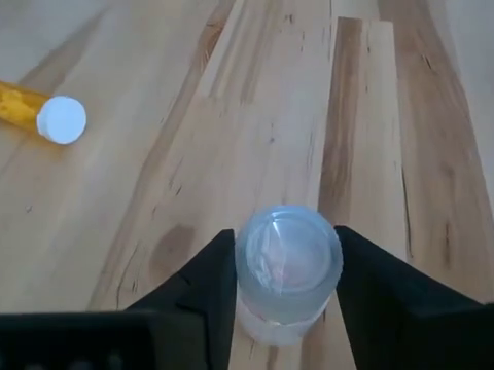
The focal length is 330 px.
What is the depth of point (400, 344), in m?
0.062
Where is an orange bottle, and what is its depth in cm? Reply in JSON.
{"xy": [51, 116], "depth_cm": 18.3}
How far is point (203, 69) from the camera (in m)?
0.236
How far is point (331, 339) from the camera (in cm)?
13.8
